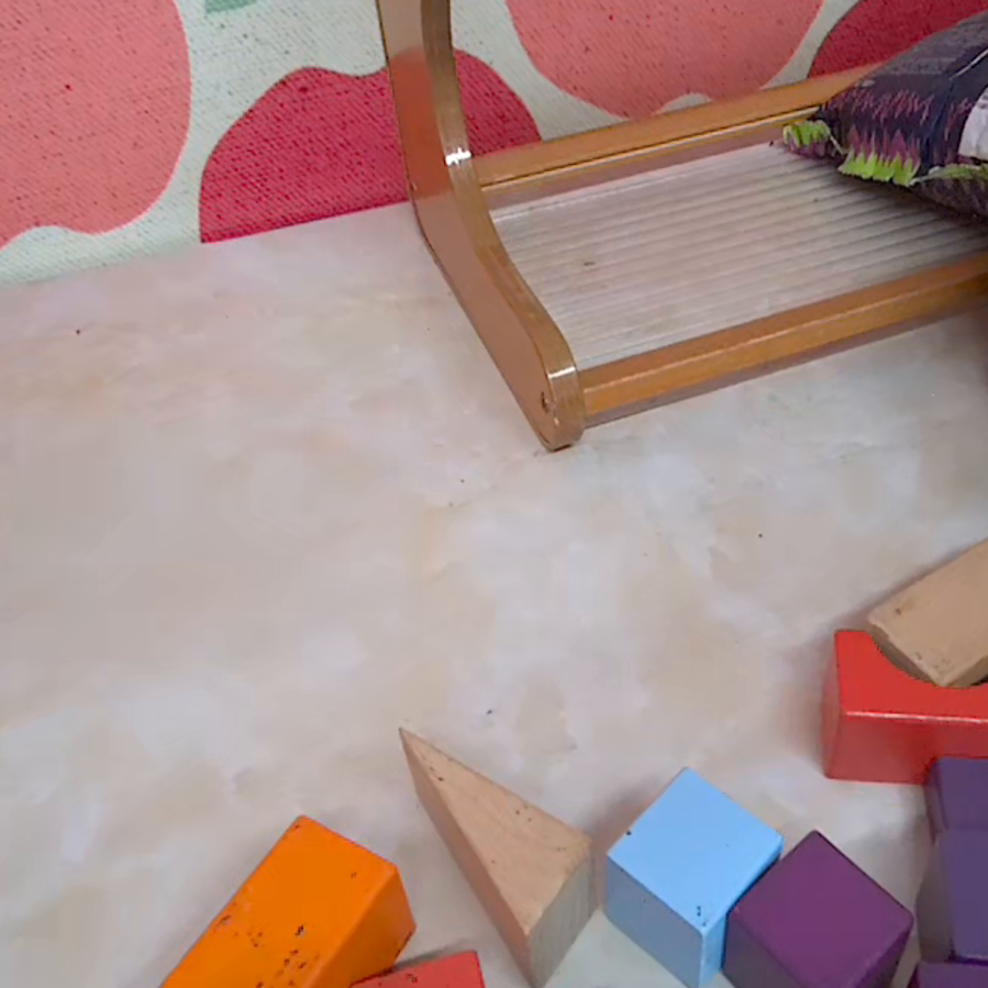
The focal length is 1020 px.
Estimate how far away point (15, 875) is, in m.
0.266
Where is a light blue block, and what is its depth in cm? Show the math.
Location: (696, 846)
Edges: (638, 943), (740, 808)
Size in the image = √((740 - 638)² + (943 - 808)²) = 169 px
True size ≈ 3.8 cm
Depth = focal length × true size / size in the image = 1020 × 3.8 / 169 = 22.9 cm
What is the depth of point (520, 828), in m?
0.238
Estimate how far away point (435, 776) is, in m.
0.248
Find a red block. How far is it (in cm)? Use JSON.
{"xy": [899, 726], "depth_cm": 25.9}
